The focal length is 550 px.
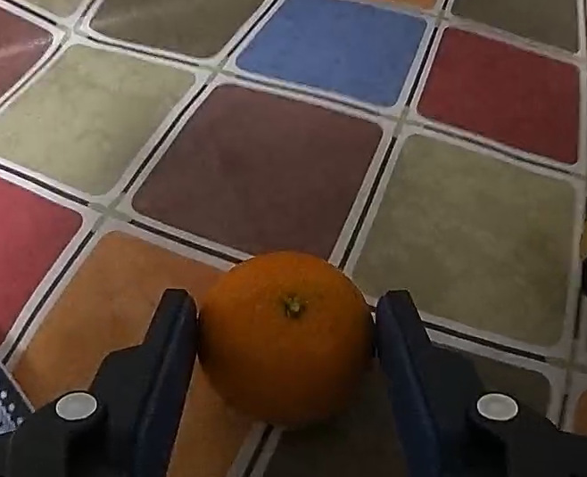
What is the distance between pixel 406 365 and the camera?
9.8 centimetres

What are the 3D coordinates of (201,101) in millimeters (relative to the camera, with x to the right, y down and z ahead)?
(-35, -52, 203)

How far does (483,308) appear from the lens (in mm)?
159

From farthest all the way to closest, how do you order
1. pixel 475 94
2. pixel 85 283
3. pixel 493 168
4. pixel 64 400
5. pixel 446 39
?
1. pixel 446 39
2. pixel 475 94
3. pixel 493 168
4. pixel 85 283
5. pixel 64 400

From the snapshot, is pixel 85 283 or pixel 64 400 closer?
pixel 64 400

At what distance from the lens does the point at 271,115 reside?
0.657 feet

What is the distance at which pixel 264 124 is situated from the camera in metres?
0.197

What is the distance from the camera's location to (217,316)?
12.0cm

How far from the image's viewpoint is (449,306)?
6.26 inches

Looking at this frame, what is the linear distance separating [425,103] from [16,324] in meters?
0.167

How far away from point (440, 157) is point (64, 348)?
0.140 m

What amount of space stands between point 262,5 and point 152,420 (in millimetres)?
210

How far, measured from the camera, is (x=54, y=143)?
0.626 feet

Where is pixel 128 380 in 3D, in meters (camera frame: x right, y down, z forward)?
(-0.028, 0.025, 0.091)

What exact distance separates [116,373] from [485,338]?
0.106 m

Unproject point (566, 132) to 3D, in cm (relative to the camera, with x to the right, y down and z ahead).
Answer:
(11.1, -4.0, 20.0)

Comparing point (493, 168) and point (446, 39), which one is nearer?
point (493, 168)

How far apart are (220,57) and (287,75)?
3.0cm

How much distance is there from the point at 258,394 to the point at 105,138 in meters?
0.120

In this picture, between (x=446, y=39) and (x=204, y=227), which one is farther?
(x=446, y=39)

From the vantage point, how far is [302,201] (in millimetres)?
179

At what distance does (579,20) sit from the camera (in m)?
0.247

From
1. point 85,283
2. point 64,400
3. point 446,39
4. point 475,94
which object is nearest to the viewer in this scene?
point 64,400
